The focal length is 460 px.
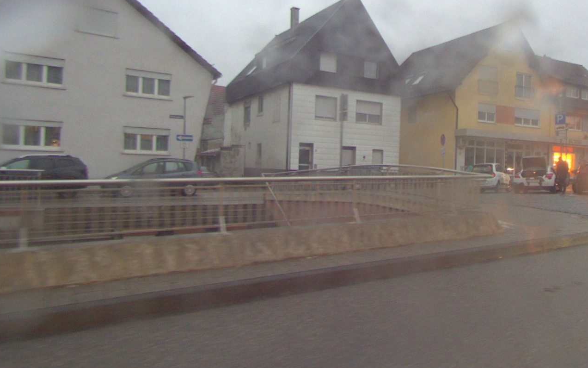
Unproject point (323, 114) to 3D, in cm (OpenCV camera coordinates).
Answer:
(200, -442, 2992)

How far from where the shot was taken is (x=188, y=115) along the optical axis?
991 inches

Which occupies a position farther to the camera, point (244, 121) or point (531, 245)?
point (244, 121)

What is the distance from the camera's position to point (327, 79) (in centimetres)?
2962

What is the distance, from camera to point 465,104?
33.0 metres

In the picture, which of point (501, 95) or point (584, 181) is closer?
point (584, 181)

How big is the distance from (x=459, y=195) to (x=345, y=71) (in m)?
22.9

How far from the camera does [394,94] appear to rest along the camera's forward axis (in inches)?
1262

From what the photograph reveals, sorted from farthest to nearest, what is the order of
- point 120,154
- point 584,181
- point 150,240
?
point 120,154 → point 584,181 → point 150,240

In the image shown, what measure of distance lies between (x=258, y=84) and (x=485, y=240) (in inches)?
1096

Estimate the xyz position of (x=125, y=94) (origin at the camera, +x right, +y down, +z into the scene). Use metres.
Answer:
(-8.25, -4.29, 23.67)

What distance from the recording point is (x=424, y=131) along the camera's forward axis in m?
35.7

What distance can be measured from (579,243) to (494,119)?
1172 inches

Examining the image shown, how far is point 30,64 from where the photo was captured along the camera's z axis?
72.1 ft

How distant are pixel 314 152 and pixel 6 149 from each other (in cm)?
1600

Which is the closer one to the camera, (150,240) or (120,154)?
(150,240)

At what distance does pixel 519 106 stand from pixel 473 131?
262 inches

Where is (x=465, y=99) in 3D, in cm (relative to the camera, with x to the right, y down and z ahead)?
(1300, -612, 3299)

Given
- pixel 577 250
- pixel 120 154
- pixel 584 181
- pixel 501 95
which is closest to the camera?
pixel 577 250

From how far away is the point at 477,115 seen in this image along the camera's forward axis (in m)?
33.9

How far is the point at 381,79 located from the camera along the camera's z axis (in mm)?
31280

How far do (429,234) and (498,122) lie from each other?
31.3 metres

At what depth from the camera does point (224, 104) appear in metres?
41.5
